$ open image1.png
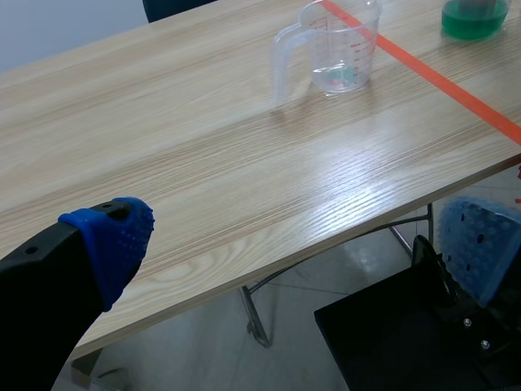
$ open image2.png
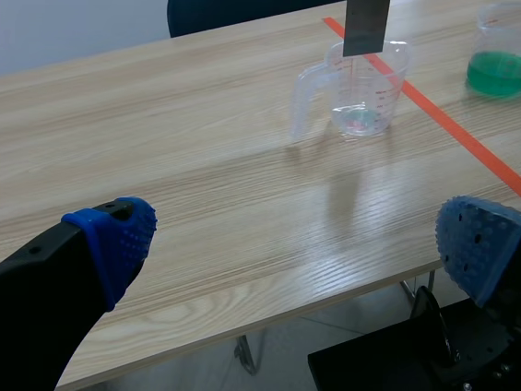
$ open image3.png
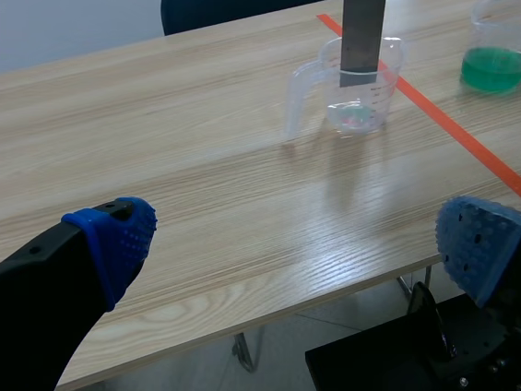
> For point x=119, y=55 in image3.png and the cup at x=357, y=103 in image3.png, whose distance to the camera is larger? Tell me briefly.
Point x=119, y=55 in image3.png is farther.
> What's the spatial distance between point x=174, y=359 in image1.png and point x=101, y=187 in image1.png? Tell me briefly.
Somewhere around 766 mm.
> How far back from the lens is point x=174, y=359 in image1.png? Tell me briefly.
I'd estimate 1011 mm.
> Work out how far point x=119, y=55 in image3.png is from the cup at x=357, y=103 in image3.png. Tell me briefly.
It comes to 458 mm.
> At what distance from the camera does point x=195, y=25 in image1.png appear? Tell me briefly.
Its depth is about 646 mm.
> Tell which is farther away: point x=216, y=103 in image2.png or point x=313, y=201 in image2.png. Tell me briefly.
Point x=216, y=103 in image2.png is the more distant one.
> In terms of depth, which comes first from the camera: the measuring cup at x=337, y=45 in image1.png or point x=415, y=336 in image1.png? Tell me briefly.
The measuring cup at x=337, y=45 in image1.png is closer.
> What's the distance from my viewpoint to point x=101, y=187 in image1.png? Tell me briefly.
Its depth is about 407 mm.
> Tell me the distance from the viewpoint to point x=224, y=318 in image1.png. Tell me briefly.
1059 mm or so.
